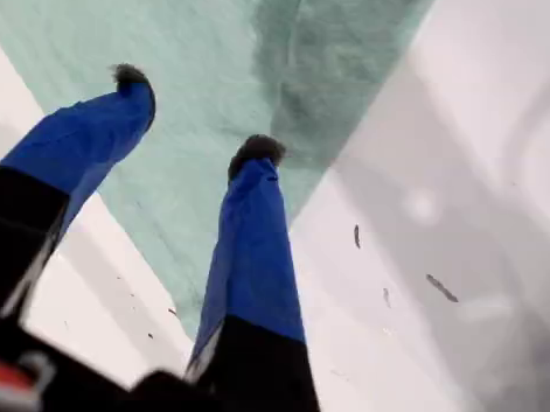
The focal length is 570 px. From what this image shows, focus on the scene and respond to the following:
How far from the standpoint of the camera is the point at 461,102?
0.21m

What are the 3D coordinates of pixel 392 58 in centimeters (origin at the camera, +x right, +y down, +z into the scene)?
(4.4, -5.5, 21.8)

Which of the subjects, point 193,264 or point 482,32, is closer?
point 482,32

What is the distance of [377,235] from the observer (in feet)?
0.82

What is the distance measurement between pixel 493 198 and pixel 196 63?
0.449 ft

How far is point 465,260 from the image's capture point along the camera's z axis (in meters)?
0.24

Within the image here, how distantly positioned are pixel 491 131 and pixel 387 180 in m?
0.04

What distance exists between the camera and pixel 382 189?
9.46 inches

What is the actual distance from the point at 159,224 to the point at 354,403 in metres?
0.14

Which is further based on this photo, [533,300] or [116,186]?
[116,186]

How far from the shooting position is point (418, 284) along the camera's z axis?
249mm

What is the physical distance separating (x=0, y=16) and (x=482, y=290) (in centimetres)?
28.8

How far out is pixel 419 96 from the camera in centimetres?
21.9

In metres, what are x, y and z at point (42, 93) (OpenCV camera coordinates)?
(-0.133, -0.064, 0.319)

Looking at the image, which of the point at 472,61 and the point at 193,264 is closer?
the point at 472,61

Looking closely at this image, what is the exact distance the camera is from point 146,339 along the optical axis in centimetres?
35.4

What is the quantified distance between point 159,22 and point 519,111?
155 mm

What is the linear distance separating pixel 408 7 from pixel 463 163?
0.06 meters

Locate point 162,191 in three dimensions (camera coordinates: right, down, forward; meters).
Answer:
(-0.060, -0.007, 0.302)

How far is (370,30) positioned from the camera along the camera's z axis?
21.5cm

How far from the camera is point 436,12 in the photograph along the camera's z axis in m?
0.21
